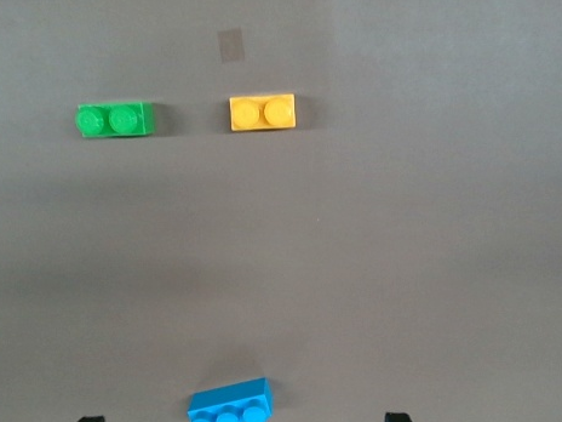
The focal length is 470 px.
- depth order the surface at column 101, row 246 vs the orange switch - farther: not visible
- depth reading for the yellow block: 18.3 inches
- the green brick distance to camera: 17.8 inches
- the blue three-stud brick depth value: 21.1 inches
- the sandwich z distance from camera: not in this picture
